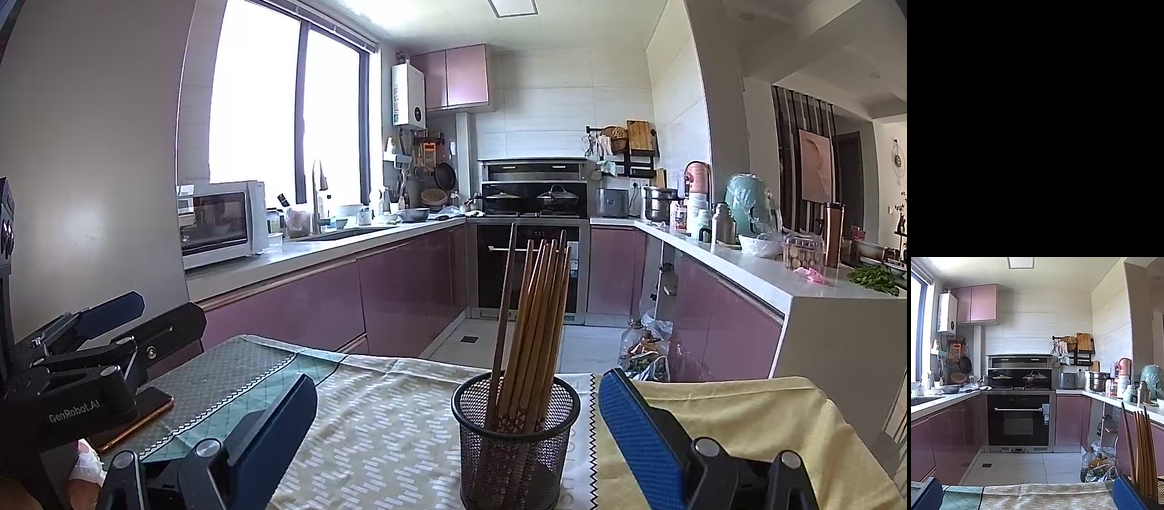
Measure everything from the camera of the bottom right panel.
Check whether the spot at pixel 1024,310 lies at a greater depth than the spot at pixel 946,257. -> yes
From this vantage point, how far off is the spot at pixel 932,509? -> approx. 0.3 feet
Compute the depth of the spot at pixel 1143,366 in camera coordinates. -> approx. 6.2 feet
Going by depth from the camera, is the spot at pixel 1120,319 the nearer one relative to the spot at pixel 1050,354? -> yes
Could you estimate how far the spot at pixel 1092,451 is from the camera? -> approx. 5.9 feet
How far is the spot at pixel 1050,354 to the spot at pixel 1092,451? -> approx. 5.2 feet
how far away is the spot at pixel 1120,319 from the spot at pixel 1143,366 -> approx. 1.9 feet
